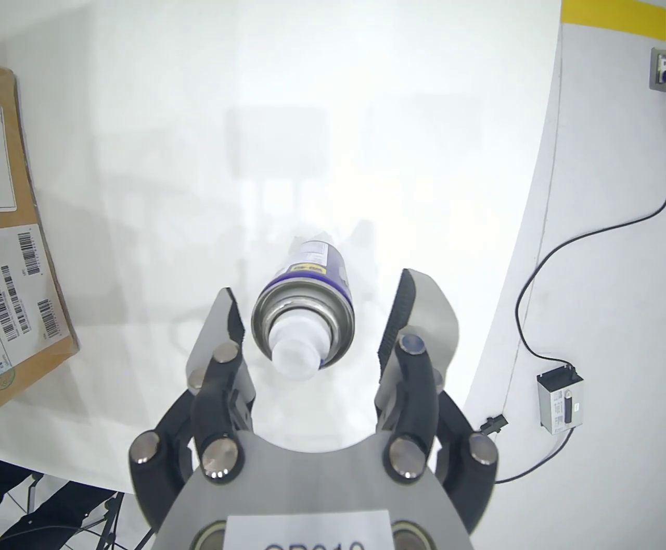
the depth at the white table at pixel (155,130)? Roughly is fine. approximately 16 cm
depth of the small grey adapter at pixel (560,397)
Roughly is fine. approximately 78 cm
For the log: distance between the white table at pixel (155,130) and the small grey adapter at pixel (560,397)? Roughly is fine. approximately 121 cm
I'd like the distance from the camera to the point at (179,316). Roughly is fine. approximately 21 cm
distance from camera to the point at (113,406)? Roughly is fine. approximately 25 cm
Tell me the distance from the viewpoint to the point at (48,339). Roughly is fine. approximately 19 cm
